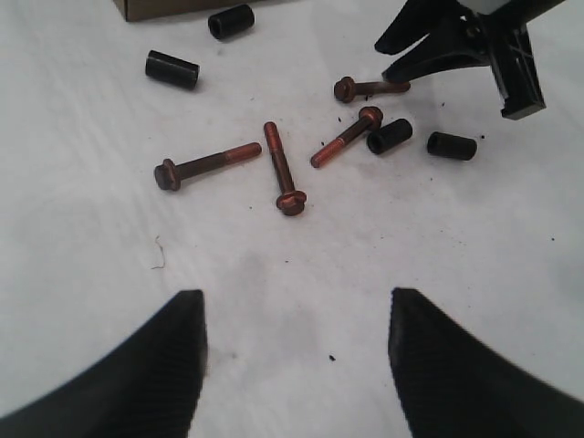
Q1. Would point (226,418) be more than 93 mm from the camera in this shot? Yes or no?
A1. yes

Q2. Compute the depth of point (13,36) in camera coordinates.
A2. around 301 mm

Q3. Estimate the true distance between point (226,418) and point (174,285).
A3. around 74 mm

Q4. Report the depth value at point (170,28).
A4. around 344 mm

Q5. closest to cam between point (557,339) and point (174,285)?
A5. point (174,285)

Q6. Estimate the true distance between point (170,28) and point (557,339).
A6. around 354 mm

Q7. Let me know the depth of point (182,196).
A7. around 278 mm

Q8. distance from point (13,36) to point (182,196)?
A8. around 159 mm

